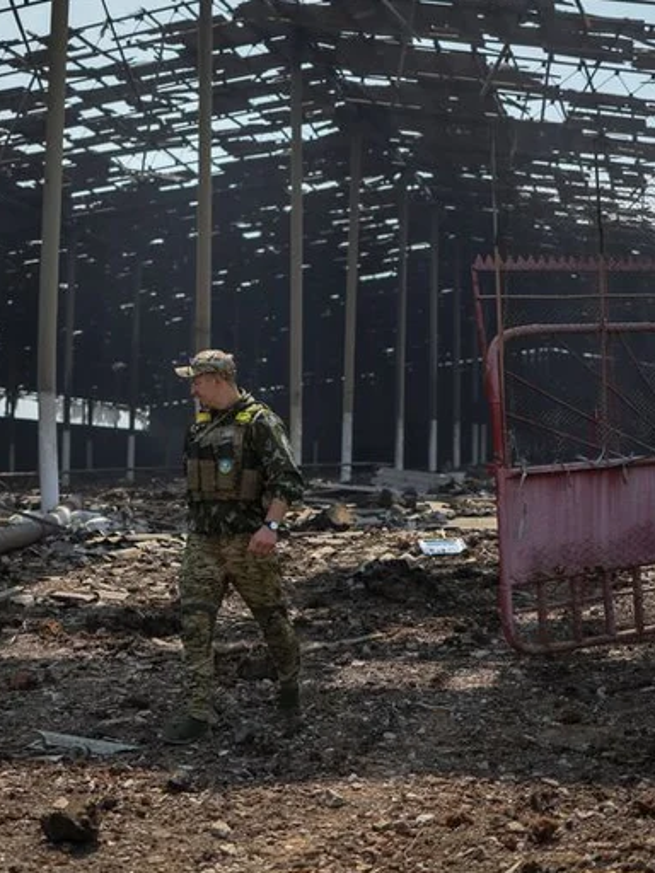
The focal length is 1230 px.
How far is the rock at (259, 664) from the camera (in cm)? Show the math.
Edge pixels: (236, 670), (276, 670)
Physical size ~ 23.0 cm
Size in the image = 276 - 236 = 40 px
Depth = focal length * physical size / size in the image = 1230 * 23.0 / 40 = 707.2 cm
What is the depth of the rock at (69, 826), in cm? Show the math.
Edge pixels: (40, 823), (98, 823)
Physical size ~ 20.4 cm
Size in the image = 98 - 40 = 58 px
Depth = focal length * physical size / size in the image = 1230 * 20.4 / 58 = 432.6 cm
